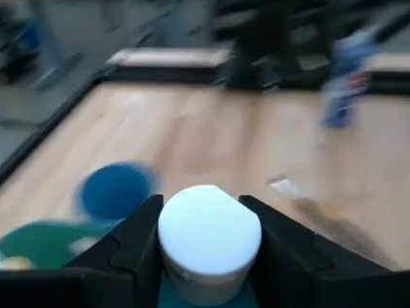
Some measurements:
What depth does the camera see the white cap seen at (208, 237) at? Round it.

0.08 m

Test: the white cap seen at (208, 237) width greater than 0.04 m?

Nope

